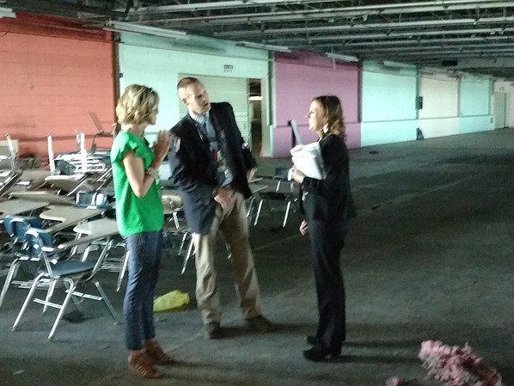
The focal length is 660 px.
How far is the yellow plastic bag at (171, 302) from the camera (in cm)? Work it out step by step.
Opposite edges: (153, 305), (189, 297)
Physical size ≈ 27.8 cm
Size in the image = sqrt((189 - 153)^2 + (305 - 297)^2) = 37 px
Depth = focal length * physical size / size in the image = 660 * 27.8 / 37 = 495.9 cm
